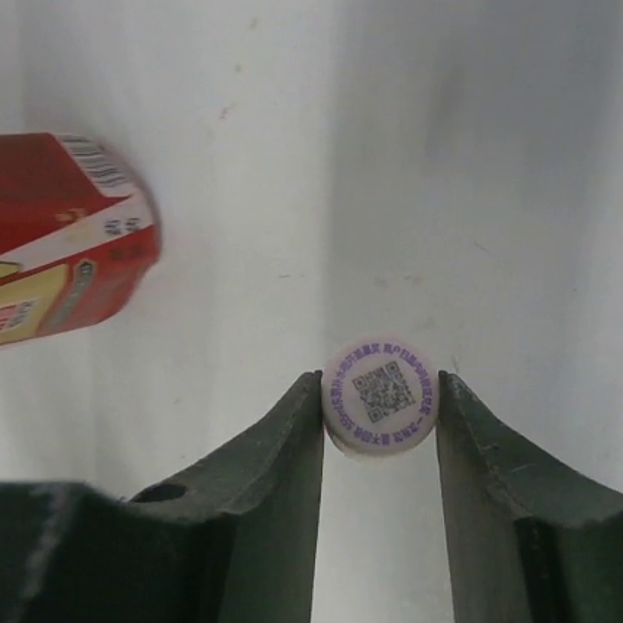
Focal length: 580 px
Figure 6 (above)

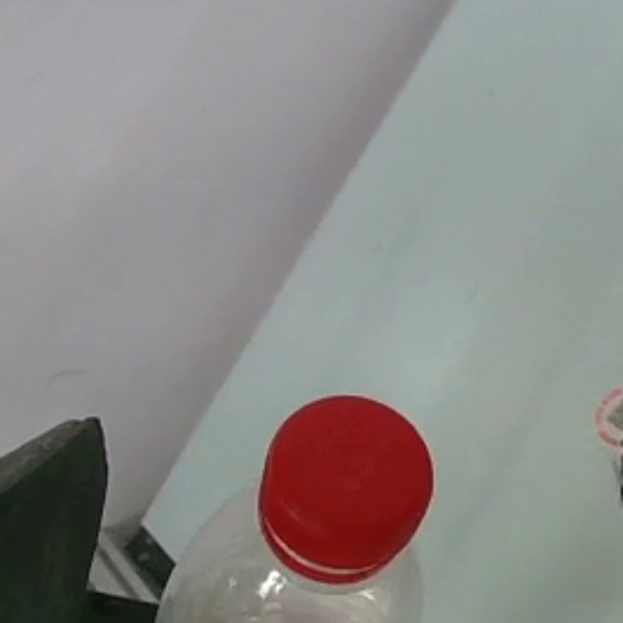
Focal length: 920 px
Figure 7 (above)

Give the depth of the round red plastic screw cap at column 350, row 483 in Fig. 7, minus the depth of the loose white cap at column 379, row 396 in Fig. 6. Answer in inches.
1.2 inches.
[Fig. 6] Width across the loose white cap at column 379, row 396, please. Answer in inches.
About 1.1 inches.
